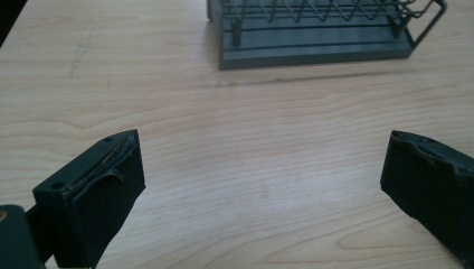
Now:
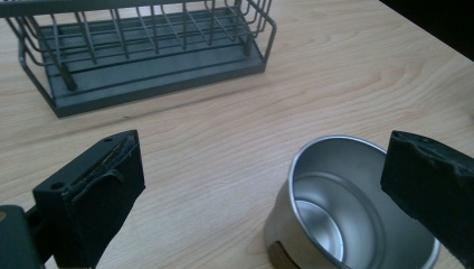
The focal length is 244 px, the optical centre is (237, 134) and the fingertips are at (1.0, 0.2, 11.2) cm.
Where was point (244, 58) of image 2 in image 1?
[392, 41]
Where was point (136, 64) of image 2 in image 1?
[284, 31]
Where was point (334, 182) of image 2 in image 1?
out of view
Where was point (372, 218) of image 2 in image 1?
out of view
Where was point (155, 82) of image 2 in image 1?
[303, 51]
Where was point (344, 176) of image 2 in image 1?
out of view
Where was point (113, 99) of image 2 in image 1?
[265, 61]
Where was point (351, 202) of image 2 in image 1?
out of view
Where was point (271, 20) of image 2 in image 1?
[440, 0]
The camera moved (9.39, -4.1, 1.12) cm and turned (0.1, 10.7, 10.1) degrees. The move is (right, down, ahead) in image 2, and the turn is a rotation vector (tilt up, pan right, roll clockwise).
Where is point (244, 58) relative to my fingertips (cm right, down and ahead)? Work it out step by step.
In image 1: (392, 41)
Lens distortion: small
Without the rotation = (392, 41) rotated by (-0.1, -10.7, -10.1) degrees = (318, 30)
Disparity in x = 318 - 244 = 74 px
Pixels from centre = 318 - 237 = 81 px
Depth = (focal length * move right - pixels from centre * move ahead) / disparity = (244 * 9.39 - 81 * 1.12) / 74 = (2291.16 - 90.72) / 74 = 2200.44 / 74 = 29.7 cm
Right of the camera = (x - centre x) * depth / focal length = (244 - 237) * 29.7 / 244 = 0.9 cm
Down from the camera = (y - centre y) * depth / focal length = (58 - 134) * 29.7 / 244 = -9.3 cm
Offset = (right, down, depth) - fingertips = (0.9, -9.3, 29.7) - (1.0, 0.2, 11.2) = (-0.1, -9.5, 18.5) cm
Between the fingers? no
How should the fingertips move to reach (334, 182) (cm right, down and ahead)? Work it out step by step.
In image 1: out of view, so can't triangulate
Depth: about 17.5 cm
Right of the camera = (x - centre x) * depth / focal length = (334 - 237) * 17.5 / 244 = 7.0 cm
Down from the camera = (y - centre y) * depth / focal length = (182 - 134) * 17.5 / 244 = 3.4 cm
Offset = (right, down, depth) - fingertips = (7.0, 3.4, 17.5) - (1.0, 0.2, 11.2) = (6.0, 3.2, 6.3) cm
Between the fingers? no
